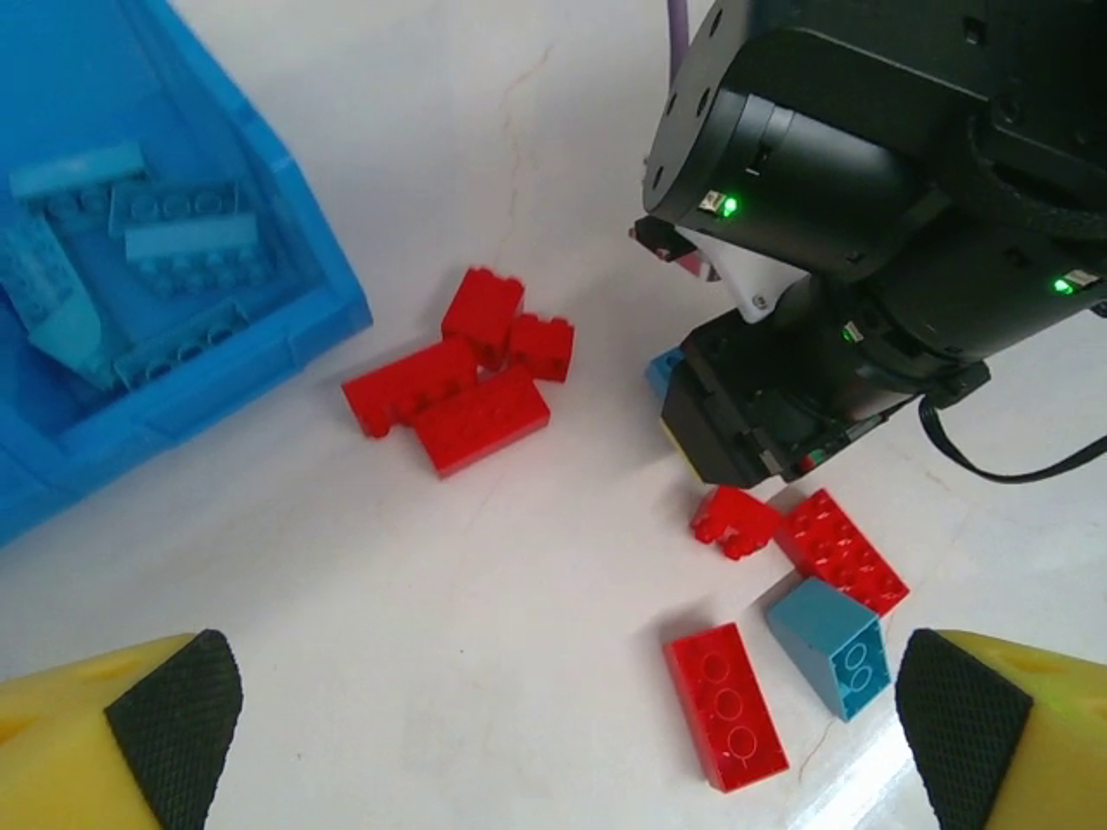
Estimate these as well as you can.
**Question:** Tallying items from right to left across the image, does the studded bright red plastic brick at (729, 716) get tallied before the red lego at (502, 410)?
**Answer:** yes

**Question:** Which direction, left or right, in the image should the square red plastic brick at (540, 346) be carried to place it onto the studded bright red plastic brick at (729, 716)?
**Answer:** right

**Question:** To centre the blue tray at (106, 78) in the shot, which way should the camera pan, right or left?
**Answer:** left

